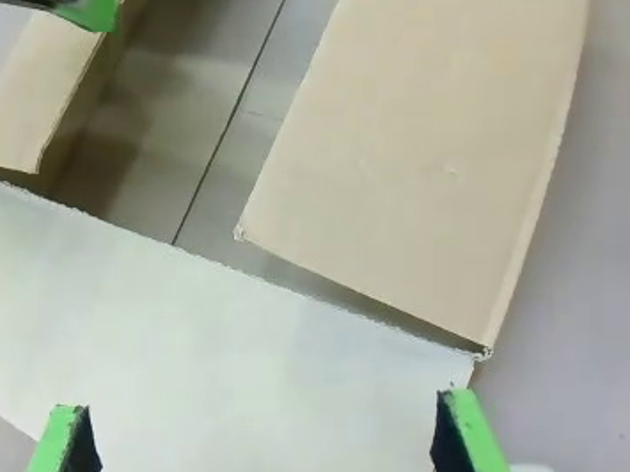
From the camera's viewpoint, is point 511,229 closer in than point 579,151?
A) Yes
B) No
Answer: A
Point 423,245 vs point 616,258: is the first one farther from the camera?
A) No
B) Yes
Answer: A
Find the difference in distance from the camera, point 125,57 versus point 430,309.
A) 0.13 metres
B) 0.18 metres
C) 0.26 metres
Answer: C
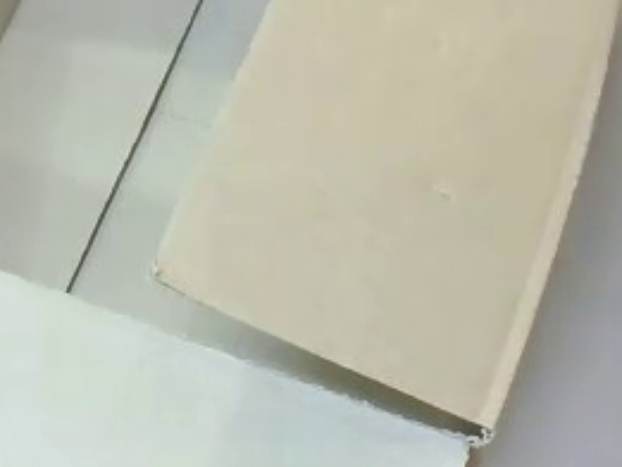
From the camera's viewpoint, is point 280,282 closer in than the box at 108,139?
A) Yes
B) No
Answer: A
